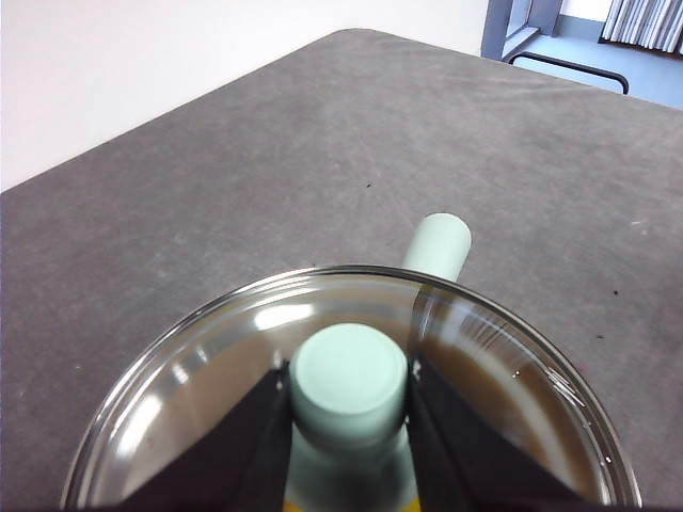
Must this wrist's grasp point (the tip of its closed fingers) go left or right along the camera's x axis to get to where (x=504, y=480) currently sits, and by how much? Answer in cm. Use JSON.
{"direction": "right", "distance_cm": 2.2}

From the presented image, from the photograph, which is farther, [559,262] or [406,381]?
[559,262]

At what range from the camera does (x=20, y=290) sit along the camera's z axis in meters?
0.390

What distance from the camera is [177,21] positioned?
56.8cm

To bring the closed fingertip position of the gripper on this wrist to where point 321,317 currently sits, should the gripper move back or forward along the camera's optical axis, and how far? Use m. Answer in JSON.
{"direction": "forward", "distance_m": 0.071}

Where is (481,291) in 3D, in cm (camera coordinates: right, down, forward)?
(10.7, 2.9, 39.3)

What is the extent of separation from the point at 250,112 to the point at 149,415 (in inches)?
19.77

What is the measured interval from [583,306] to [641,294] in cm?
5.3

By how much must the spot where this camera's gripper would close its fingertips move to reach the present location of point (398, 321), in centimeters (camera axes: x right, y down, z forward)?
(1.8, -0.4, 6.7)

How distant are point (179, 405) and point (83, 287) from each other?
27.1 centimetres

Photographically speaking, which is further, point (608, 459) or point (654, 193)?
point (654, 193)

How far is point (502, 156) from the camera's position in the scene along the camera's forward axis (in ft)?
1.769

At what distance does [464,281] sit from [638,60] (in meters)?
2.951

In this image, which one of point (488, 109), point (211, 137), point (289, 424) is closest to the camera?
point (289, 424)

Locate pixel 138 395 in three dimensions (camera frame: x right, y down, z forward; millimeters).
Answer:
(-70, 46, 162)

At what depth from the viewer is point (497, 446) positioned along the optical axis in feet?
0.261

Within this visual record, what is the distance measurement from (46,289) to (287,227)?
0.202 meters

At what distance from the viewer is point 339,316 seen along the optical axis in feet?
0.635

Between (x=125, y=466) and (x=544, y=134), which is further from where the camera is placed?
(x=544, y=134)

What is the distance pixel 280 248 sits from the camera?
1.406ft

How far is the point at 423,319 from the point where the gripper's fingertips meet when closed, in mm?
70

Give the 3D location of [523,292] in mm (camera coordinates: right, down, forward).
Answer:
(140, 29, 393)

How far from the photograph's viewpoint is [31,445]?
297 mm

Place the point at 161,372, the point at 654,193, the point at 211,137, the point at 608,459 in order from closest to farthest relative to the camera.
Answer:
the point at 608,459 < the point at 161,372 < the point at 654,193 < the point at 211,137

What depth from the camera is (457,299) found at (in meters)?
0.185

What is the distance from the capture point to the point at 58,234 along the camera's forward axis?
43.9cm

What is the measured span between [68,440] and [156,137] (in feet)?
1.200
